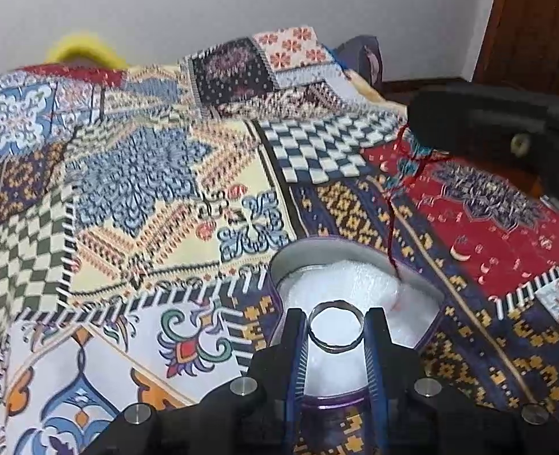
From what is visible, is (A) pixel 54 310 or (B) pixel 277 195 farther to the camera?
(B) pixel 277 195

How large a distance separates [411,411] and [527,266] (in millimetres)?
203

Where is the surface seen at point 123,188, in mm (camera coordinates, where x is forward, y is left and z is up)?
(266, 128, 31)

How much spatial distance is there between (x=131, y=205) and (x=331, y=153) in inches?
7.20

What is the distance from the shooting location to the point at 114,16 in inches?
39.27

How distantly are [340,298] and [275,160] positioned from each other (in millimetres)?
143

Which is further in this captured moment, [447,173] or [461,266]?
[447,173]

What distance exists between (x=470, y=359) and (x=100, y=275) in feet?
0.793

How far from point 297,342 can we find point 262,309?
118mm

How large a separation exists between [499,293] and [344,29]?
152.2cm

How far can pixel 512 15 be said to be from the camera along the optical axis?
1.320 m

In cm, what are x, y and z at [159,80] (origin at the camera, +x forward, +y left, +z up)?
(61.5, 24.1, 28.0)

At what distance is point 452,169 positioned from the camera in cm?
29.4

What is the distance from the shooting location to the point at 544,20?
1.150 m

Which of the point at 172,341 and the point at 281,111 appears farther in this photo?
the point at 281,111

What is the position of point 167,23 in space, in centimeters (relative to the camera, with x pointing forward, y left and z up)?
(110.6, 44.3, 74.3)

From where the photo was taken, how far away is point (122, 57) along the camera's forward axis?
1.119m

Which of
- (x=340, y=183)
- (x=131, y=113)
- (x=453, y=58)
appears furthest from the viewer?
(x=453, y=58)

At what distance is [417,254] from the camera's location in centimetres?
22.8

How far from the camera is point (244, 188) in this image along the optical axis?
0.270 metres

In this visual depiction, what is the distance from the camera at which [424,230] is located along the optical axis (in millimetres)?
242

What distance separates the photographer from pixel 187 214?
252 millimetres

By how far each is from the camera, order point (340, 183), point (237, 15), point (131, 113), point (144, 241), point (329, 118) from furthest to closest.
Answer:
point (237, 15) → point (131, 113) → point (329, 118) → point (340, 183) → point (144, 241)
